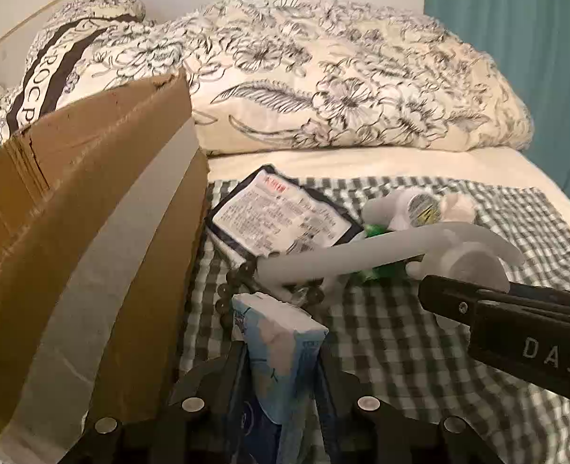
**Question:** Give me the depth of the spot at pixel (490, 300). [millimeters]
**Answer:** About 83 mm

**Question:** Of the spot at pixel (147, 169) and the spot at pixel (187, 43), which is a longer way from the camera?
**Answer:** The spot at pixel (187, 43)

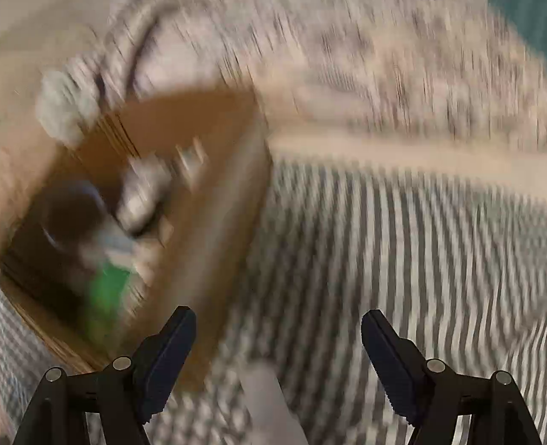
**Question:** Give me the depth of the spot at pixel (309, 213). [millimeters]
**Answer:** About 319 mm

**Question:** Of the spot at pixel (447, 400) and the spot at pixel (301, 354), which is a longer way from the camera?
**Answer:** The spot at pixel (301, 354)

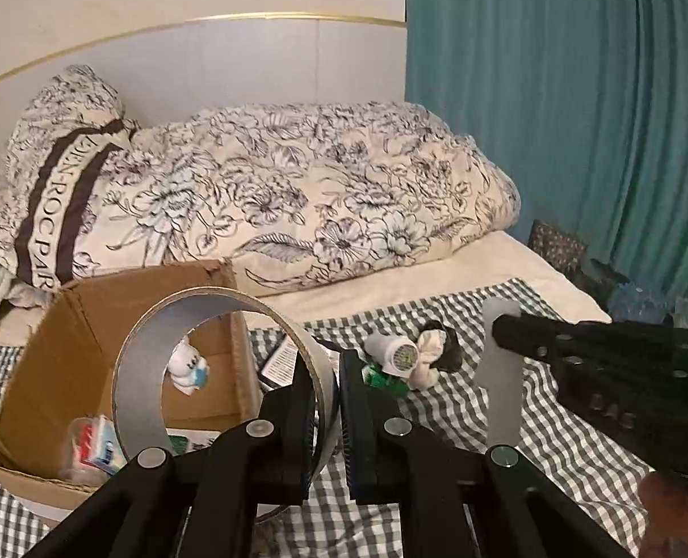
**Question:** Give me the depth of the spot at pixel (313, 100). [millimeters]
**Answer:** About 1128 mm

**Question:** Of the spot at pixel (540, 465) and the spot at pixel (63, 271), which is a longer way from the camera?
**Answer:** The spot at pixel (63, 271)

